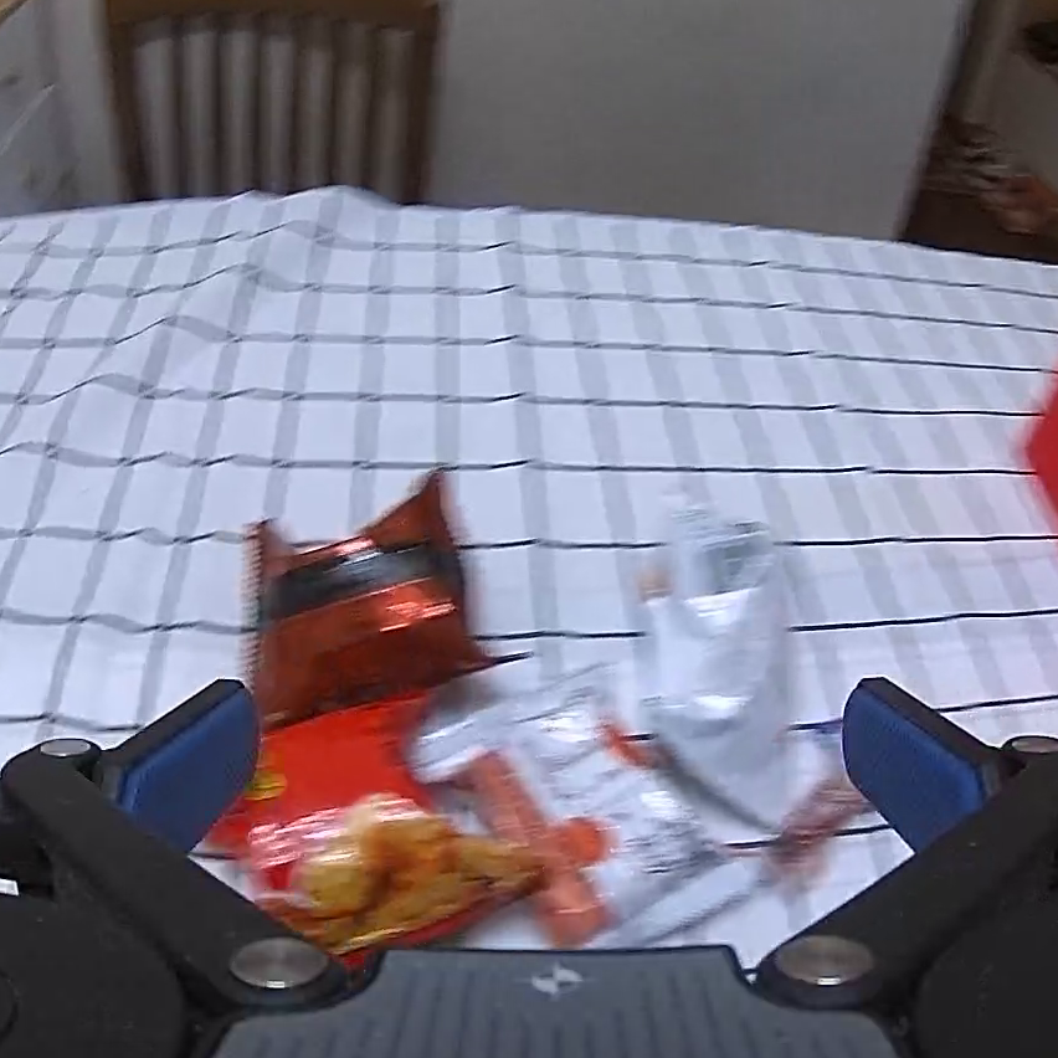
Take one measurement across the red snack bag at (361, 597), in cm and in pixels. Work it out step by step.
Physical size ≈ 6.8 cm
Edges: (256, 625), (463, 572)
Size in pixels = √((463 − 256)² + (625 − 572)²) = 214 px
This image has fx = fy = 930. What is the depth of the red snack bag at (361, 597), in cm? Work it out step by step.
Distance from the camera = focal length × physical size ÷ size in pixels = 930 × 6.8 ÷ 214 = 29.6 cm
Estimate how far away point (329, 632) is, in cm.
27.1
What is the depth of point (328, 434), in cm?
39.1
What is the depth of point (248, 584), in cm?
30.0
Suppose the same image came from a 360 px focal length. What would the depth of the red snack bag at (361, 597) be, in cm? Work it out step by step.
Distance from the camera = focal length × physical size ÷ size in pixels = 360 × 6.8 ÷ 214 = 11.4 cm
